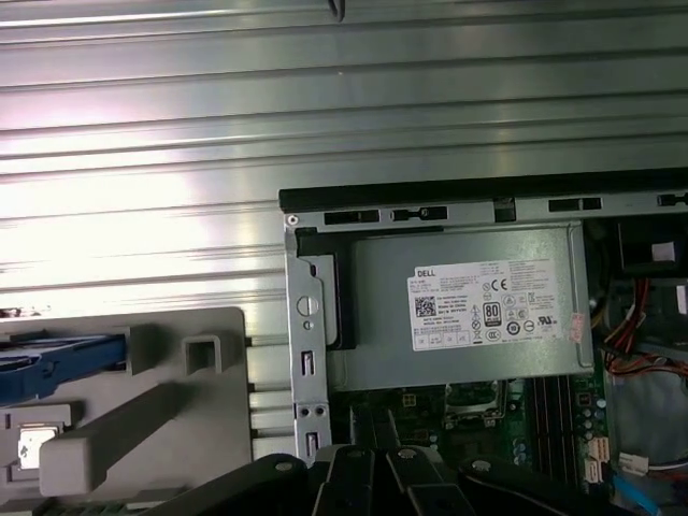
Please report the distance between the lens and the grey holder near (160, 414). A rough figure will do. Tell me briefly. The camera sees the grey holder near (160, 414) at a depth of 33 cm.
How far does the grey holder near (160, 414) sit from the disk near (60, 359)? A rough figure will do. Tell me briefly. The 3D distance between the disk near (60, 359) and the grey holder near (160, 414) comes to 11 cm.
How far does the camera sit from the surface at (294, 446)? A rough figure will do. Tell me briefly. The surface at (294, 446) has a depth from the camera of 37 cm.
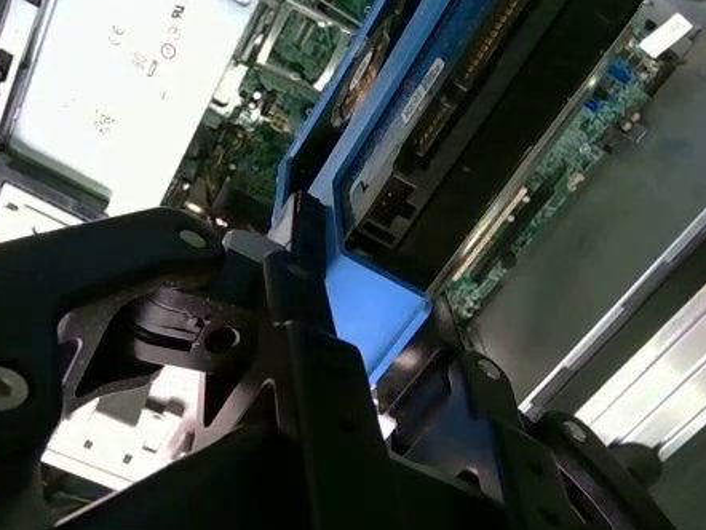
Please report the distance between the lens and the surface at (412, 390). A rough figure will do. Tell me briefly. The camera sees the surface at (412, 390) at a depth of 13 cm.
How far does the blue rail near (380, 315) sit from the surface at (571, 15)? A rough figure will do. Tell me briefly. The 3D distance between the surface at (571, 15) and the blue rail near (380, 315) comes to 7 cm.
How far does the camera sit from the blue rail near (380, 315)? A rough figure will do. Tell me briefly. The blue rail near (380, 315) has a depth from the camera of 14 cm.
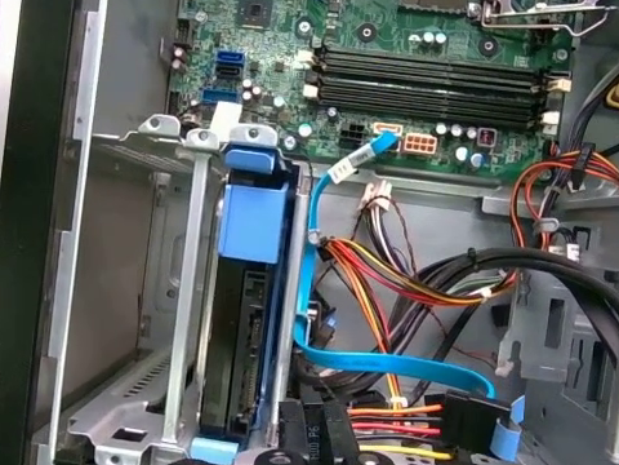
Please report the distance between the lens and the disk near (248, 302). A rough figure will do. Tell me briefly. The camera sees the disk near (248, 302) at a depth of 19 cm.
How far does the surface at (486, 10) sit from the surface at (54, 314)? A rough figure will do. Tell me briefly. The 3D distance between the surface at (54, 314) and the surface at (486, 10) comes to 29 cm.
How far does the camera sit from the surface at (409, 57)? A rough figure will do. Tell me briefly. The surface at (409, 57) has a depth from the camera of 31 cm.
